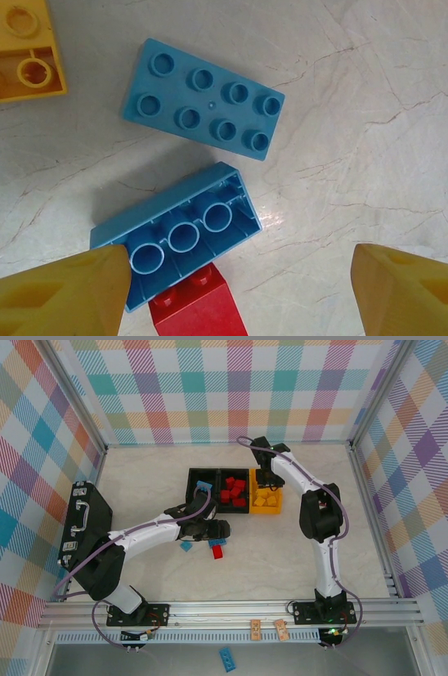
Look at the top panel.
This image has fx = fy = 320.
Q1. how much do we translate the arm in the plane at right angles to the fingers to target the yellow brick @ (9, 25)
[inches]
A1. Left by 2.8 inches, up by 2.4 inches.

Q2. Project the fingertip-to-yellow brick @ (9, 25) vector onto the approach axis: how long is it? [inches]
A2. ~1.5 inches.

